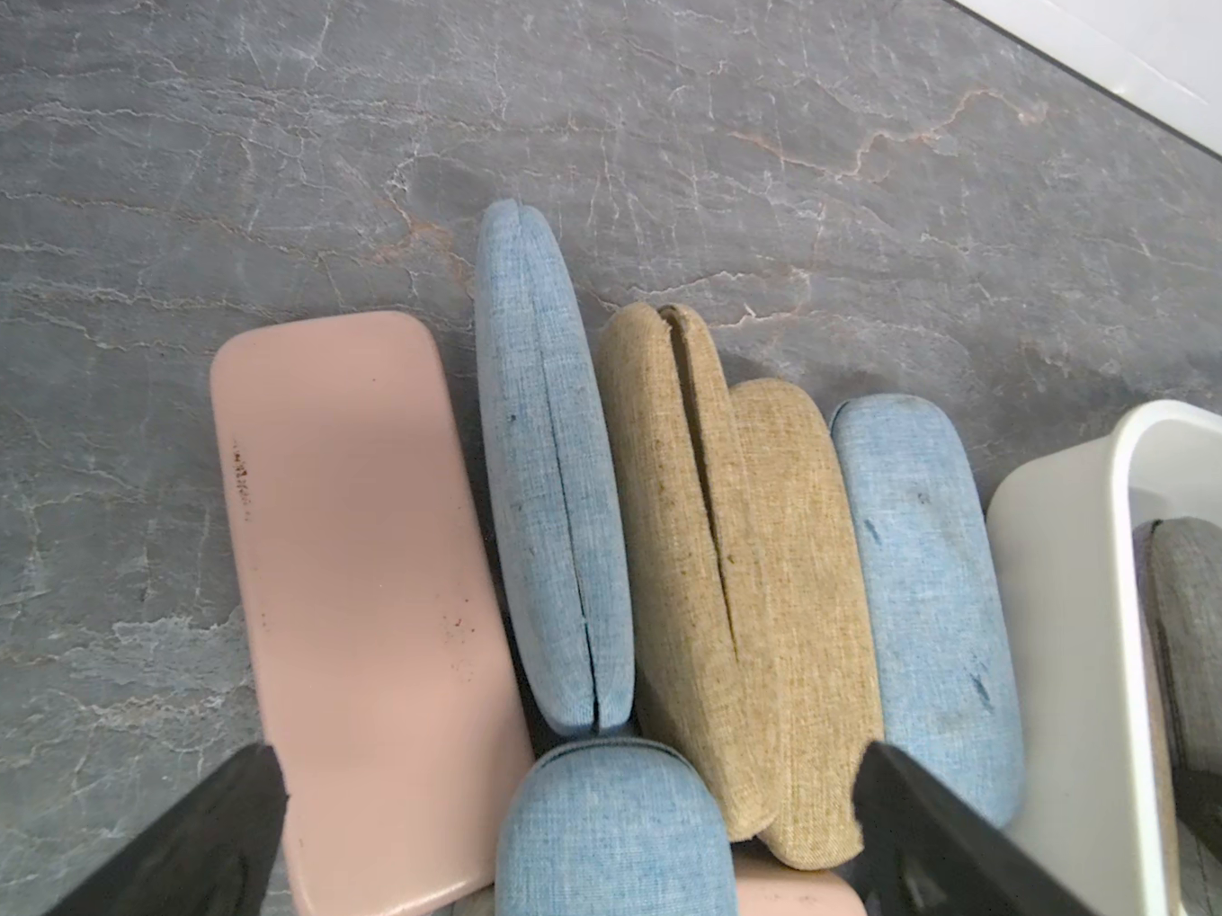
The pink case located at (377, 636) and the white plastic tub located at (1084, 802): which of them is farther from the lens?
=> white plastic tub
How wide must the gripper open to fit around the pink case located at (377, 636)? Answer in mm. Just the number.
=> 68
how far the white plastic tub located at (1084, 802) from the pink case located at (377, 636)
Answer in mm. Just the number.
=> 248
